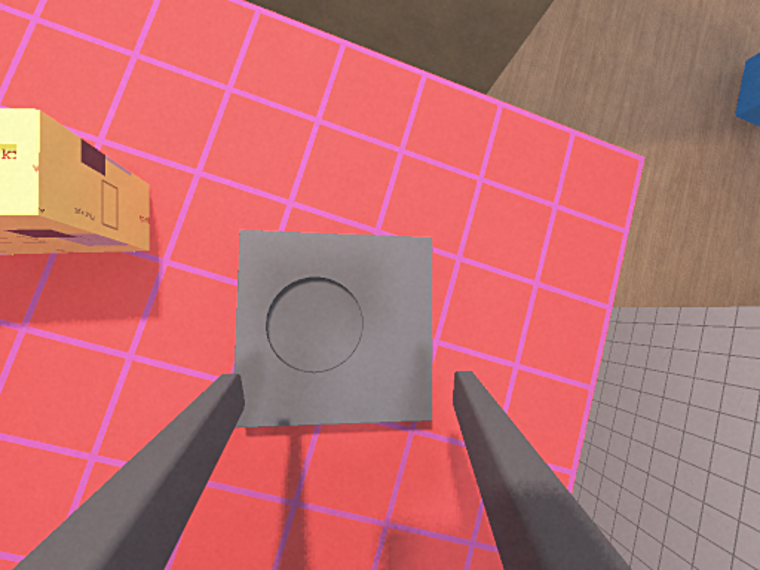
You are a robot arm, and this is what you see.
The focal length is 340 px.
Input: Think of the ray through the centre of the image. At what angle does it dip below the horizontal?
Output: 81°
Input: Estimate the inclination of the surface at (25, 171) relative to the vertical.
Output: 90°
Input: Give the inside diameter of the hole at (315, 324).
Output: 2 inches
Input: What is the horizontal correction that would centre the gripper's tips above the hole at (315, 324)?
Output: 1 inch
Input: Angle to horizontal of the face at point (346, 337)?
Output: 0°
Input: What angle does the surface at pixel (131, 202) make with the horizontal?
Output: 90°
